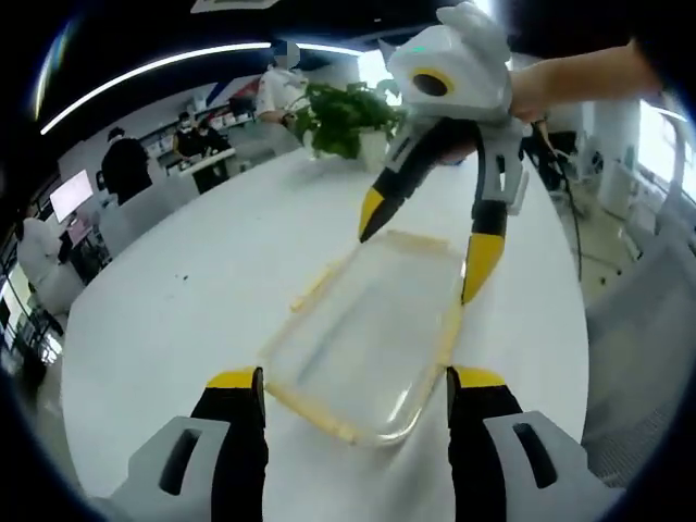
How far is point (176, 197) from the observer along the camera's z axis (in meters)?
1.678

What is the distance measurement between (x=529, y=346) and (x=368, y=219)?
20.4 cm

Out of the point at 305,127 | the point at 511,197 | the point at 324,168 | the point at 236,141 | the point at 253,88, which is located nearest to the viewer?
the point at 511,197

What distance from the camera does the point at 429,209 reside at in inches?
15.86

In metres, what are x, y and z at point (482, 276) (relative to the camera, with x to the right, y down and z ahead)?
(0.083, 0.010, 0.133)

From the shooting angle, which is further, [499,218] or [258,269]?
[258,269]

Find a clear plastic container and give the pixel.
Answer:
[364,332]

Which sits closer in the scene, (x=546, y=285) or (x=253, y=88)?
(x=546, y=285)

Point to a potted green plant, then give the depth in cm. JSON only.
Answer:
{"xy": [343, 114], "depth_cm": 50.7}

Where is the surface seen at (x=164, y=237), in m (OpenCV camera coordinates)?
(-0.582, -0.074, 0.528)

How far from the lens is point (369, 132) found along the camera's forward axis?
0.563 meters

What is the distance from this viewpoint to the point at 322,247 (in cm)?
34.7

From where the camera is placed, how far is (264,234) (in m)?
0.409

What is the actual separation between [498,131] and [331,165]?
2.248 feet

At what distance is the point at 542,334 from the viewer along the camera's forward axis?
0.173 m

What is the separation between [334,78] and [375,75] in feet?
2.776

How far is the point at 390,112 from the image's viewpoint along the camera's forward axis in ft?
1.833

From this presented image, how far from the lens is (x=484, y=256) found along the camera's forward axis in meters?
0.132

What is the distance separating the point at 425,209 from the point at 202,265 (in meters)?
0.426

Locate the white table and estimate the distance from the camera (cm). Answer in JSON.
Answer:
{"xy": [185, 305], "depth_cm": 28.1}
